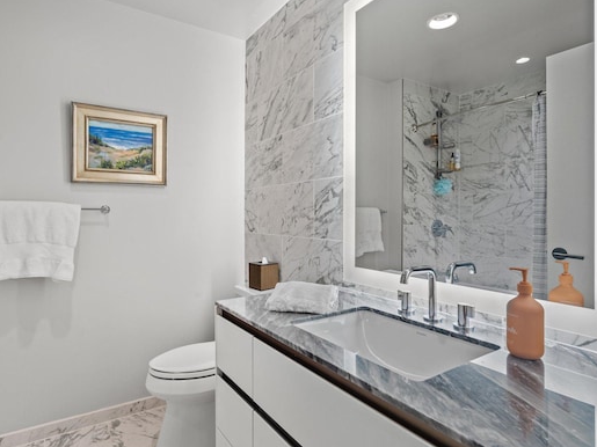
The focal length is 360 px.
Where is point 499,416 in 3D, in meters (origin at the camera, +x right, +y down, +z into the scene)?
(0.34, 0.33, 0.65)

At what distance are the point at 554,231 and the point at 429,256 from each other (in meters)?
0.42

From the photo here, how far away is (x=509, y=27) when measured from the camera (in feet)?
3.74

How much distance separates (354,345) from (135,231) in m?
1.50

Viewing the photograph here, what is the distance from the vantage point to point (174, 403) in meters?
1.73

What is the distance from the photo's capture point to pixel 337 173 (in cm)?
170

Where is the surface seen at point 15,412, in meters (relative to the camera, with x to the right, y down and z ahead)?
(-1.47, 0.98, 1.78)

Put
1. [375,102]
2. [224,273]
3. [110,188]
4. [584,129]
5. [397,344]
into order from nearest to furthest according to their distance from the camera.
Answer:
[584,129] → [397,344] → [375,102] → [110,188] → [224,273]

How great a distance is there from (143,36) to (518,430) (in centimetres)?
249

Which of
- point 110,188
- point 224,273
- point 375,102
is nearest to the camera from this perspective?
point 375,102

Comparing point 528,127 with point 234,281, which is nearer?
point 528,127

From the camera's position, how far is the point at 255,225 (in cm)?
237

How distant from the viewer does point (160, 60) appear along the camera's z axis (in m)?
2.20

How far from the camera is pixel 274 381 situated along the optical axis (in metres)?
1.06

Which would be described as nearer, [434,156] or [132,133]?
[434,156]

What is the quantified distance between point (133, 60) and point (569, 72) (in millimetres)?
2111

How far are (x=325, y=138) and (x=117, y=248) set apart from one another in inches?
53.3

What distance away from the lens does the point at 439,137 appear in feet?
4.42

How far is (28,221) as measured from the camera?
1.75 metres

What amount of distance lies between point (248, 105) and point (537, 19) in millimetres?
1735

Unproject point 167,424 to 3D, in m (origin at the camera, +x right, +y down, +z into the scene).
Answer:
(-0.66, 1.01, 1.77)

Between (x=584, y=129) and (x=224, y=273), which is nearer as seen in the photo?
(x=584, y=129)

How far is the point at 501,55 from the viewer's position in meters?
1.16
